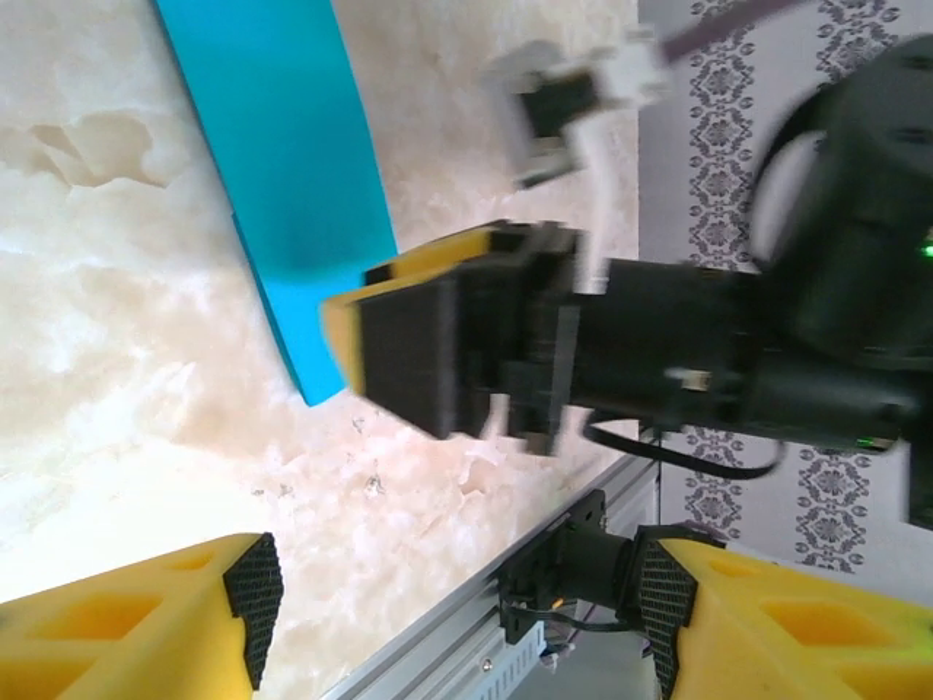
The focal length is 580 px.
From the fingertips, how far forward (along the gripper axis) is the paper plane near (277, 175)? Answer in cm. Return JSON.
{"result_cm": 20.5}

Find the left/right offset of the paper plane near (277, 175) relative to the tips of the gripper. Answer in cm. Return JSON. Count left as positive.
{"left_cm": 8.6}

